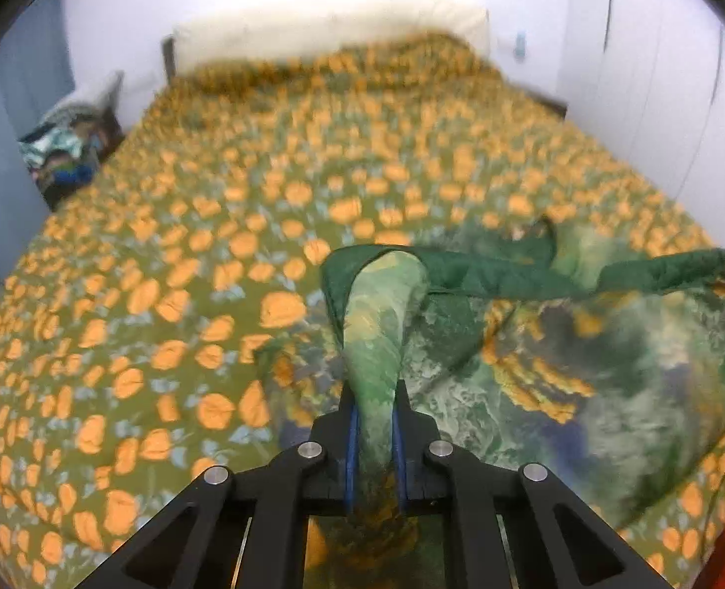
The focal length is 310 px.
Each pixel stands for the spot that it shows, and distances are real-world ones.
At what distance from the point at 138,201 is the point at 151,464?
1.920 feet

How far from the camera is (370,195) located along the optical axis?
1.536ft

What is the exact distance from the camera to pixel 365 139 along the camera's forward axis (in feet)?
2.088

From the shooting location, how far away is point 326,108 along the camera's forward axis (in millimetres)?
813

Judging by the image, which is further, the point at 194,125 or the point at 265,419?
the point at 194,125

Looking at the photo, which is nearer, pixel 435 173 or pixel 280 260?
pixel 280 260

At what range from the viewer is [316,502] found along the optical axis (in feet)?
0.203

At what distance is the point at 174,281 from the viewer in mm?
365

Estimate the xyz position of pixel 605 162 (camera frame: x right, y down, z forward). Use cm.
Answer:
(69.8, -40.2, 61.3)

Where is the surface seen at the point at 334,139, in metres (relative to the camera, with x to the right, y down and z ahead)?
(-0.066, -0.359, 0.640)

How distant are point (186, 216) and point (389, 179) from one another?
366 millimetres

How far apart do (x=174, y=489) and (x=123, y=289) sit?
31.3cm

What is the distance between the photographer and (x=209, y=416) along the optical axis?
0.254 m

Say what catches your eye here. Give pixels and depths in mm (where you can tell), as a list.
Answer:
- olive bedspread (200, 259): 388 mm
- dark green band (499, 275)
- white pillow (335, 27)
- large green garment (597, 359)

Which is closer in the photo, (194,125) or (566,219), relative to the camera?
(566,219)

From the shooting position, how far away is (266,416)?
0.837 feet

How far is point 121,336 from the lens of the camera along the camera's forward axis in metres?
0.310

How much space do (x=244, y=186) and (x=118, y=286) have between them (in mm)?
286
